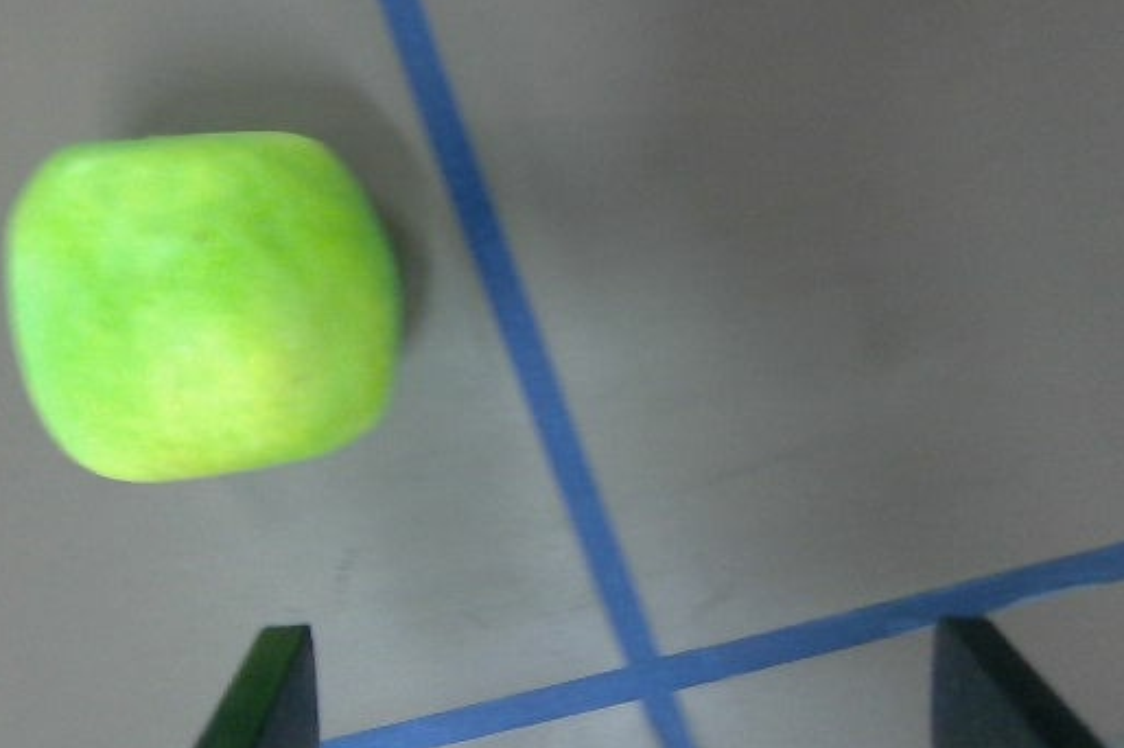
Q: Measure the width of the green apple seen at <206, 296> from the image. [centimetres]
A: 8 centimetres
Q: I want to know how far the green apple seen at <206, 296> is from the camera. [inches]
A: 8 inches
